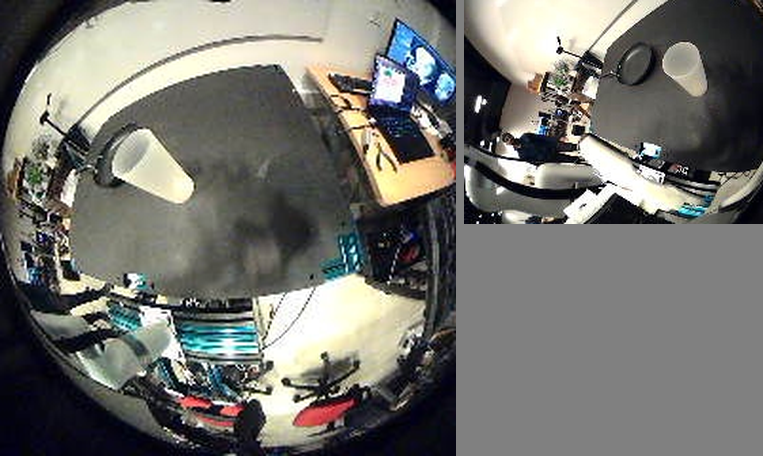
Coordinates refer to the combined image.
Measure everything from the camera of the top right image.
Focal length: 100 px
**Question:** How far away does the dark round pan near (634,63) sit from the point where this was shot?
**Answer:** Maybe 59.9 cm.

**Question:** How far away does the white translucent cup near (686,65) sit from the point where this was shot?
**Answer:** Maybe 24.2 cm.

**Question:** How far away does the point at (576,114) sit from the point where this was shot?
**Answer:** Maybe 368.2 cm.

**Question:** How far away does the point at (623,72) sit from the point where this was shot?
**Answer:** Maybe 66.2 cm.

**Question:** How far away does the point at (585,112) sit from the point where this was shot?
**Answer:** Maybe 254.7 cm.

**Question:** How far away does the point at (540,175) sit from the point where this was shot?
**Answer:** Maybe 21.7 cm.

